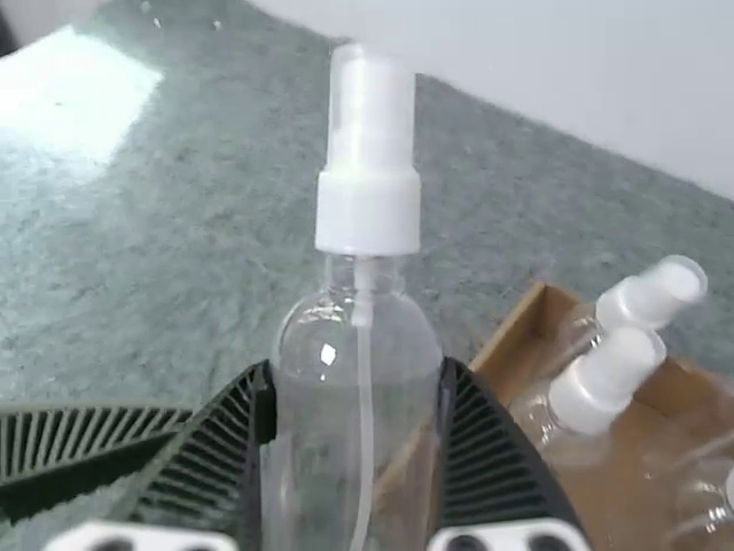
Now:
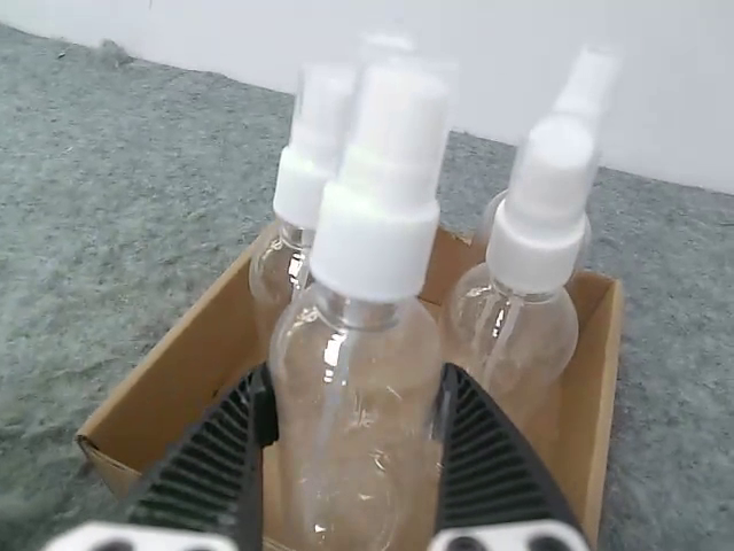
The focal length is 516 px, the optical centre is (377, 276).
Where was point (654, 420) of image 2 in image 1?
out of view
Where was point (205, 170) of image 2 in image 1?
[432, 202]
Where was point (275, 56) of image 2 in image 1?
[502, 74]
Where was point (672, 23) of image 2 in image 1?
out of view
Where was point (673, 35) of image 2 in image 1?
out of view
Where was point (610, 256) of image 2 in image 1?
out of view
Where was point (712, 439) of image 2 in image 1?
out of view
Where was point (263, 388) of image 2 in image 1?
on the gripper
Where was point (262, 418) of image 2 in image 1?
on the gripper
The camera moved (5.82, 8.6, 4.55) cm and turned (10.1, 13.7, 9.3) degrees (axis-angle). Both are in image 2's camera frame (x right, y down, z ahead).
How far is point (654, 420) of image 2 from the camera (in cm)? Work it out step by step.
Match in image 1: out of view, so can't triangulate
Depth: about 22.9 cm
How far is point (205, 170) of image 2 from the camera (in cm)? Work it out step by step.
Match in image 1: (432, 202)
Lens distortion: small
Corrected for the turn = (432, 202) rotated by (-10.1, -13.7, -9.3) degrees = (303, 296)
Disparity in y = 296 - 170 = 126 px
Pixels from centre = 296 - 276 = 20 px
Depth = (focal length * move down - pixels from centre * move ahead) / disparity = (516 * 8.6 - 20 * 4.55) / 126 = (4437.6 - 91) / 126 = 4346.6 / 126 = 34.5 cm
